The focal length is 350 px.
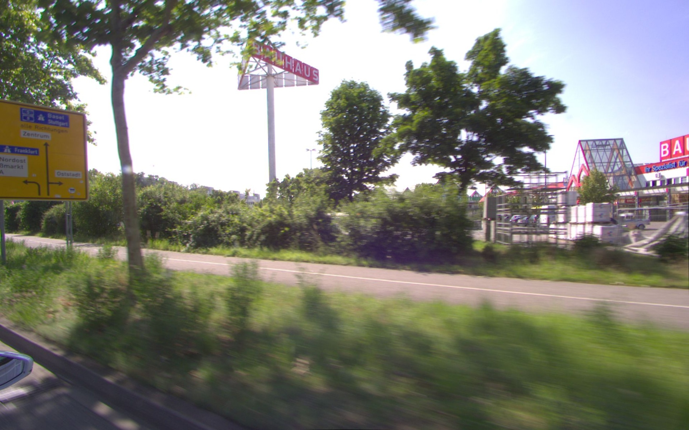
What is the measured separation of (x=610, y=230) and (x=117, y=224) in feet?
112

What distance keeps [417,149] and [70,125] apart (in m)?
13.5

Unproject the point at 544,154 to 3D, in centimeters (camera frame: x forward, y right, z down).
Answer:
(1259, 714, -229)

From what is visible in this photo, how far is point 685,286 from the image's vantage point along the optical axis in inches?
278

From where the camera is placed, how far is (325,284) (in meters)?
7.97

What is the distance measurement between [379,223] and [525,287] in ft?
16.3

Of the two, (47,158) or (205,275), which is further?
(47,158)

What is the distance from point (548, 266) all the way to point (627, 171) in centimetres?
7032

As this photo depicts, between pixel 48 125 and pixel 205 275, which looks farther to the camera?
pixel 48 125

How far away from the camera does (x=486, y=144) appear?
14289 millimetres

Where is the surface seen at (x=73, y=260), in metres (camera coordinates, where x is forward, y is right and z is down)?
(11.68, -8.99, 1.24)

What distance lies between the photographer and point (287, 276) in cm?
919

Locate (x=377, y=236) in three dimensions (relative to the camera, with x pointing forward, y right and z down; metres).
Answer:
(11.24, 1.05, 0.47)

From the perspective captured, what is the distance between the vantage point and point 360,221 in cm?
1238

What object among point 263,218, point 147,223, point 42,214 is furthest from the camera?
point 42,214

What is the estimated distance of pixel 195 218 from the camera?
1732 cm

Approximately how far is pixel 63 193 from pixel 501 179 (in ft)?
56.8

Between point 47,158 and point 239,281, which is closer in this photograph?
point 239,281

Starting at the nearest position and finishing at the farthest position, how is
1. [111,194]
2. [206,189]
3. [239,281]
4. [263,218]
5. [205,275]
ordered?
[239,281] → [205,275] → [263,218] → [206,189] → [111,194]

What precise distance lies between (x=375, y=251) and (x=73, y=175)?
11.1m

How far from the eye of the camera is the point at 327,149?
71.2ft

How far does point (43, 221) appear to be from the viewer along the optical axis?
1733 inches

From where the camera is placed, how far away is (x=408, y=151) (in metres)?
15.9
